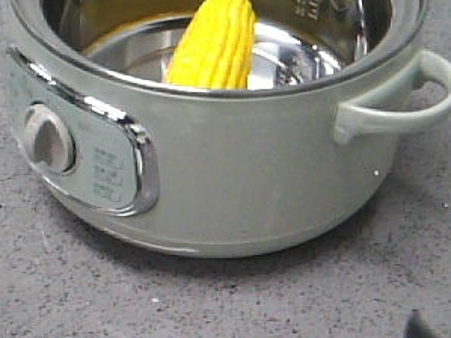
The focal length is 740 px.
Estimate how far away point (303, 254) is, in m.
0.45
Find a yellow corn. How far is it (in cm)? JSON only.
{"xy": [211, 55], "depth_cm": 44.7}
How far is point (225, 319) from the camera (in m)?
0.42
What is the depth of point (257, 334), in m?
0.41
